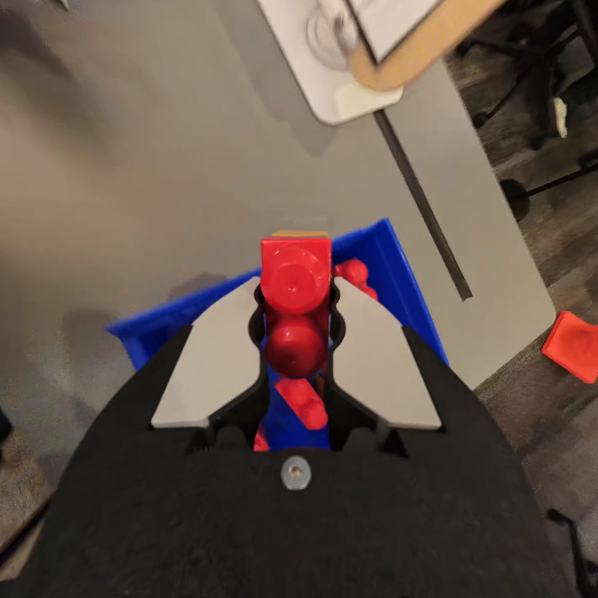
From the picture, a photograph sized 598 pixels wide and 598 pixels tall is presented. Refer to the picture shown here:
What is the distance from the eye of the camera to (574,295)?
1485 millimetres

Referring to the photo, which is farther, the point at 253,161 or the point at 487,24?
the point at 487,24

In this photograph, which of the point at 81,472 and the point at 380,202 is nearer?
the point at 81,472

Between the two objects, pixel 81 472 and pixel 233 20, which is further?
pixel 233 20

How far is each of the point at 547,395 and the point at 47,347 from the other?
6.728ft

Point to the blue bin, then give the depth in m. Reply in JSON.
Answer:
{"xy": [388, 258], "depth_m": 0.287}

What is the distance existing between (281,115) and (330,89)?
8.9 cm

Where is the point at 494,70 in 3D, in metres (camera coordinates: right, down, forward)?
(1.095, -1.276, 1.404)

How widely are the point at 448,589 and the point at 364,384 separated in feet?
0.128

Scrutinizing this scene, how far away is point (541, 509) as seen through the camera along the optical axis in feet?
4.407

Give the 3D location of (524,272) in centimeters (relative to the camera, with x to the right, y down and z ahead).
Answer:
(40.5, -4.7, 45.1)

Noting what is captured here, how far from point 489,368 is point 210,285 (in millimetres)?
463

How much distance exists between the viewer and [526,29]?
1.414 meters

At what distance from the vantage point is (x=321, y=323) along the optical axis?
116 mm

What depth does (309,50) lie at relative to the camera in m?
0.364

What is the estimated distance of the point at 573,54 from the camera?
4.881 ft

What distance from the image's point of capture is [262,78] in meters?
0.348

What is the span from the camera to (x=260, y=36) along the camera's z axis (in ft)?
1.152
